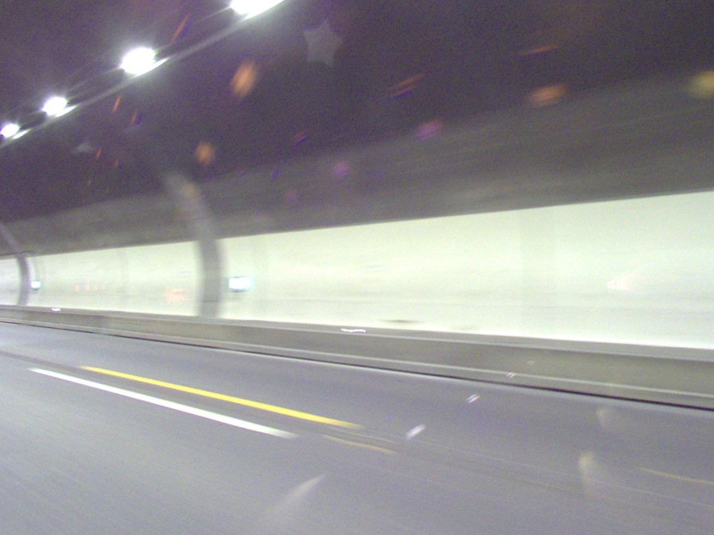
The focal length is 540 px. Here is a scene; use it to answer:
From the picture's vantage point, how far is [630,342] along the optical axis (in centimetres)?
1129

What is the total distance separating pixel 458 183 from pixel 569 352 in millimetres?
4532

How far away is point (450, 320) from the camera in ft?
46.0

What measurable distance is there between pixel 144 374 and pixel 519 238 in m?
8.78

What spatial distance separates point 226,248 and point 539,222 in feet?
37.8

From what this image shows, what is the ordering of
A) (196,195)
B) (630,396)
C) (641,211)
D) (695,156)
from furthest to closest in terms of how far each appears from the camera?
1. (196,195)
2. (641,211)
3. (695,156)
4. (630,396)

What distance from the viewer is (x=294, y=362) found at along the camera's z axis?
9.96 meters

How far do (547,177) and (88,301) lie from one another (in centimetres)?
2399

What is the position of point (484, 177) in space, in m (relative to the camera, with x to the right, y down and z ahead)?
(2.98, -2.04, 12.78)

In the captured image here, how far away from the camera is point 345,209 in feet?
51.1

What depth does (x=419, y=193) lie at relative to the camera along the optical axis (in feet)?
45.6

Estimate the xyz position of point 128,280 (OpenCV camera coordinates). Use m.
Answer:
(-10.69, 0.58, 24.88)

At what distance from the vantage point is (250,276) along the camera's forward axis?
19.2m

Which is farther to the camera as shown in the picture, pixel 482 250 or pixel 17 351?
pixel 17 351

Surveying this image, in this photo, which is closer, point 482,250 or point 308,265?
point 482,250

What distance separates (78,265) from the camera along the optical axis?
1091 inches

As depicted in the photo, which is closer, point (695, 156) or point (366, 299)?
point (695, 156)

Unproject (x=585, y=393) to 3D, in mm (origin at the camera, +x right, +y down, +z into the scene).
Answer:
(2812, 1503, 6727)

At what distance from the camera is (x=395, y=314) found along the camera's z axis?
49.7ft

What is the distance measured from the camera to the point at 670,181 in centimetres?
1061

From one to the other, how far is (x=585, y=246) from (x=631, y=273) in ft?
3.43

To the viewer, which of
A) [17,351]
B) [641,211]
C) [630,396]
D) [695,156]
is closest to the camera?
[630,396]

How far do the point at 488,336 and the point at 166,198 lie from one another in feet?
42.8
